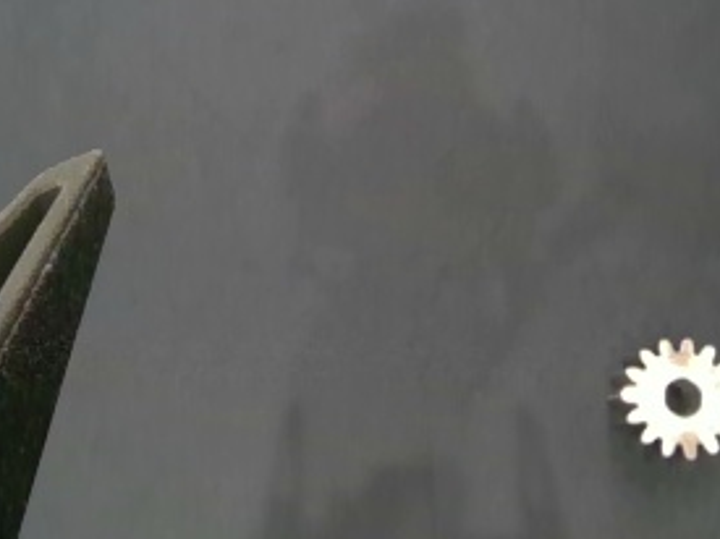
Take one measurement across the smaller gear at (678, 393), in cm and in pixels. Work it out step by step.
Real size ≈ 5.3 cm
Endpoints: (641, 350), (719, 442)
Apparent size = √((719 − 641)² + (442 − 350)²) = 121 px
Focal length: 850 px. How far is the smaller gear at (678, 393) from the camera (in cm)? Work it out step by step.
Depth = focal length × real size / apparent size = 850 × 5.3 / 121 = 37.2 cm
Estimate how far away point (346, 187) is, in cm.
42.9
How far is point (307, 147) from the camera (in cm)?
43.6
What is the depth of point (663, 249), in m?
0.411
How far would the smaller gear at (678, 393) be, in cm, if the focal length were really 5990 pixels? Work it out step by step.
Depth = focal length × real size / apparent size = 5990 × 5.3 / 121 = 262.4 cm
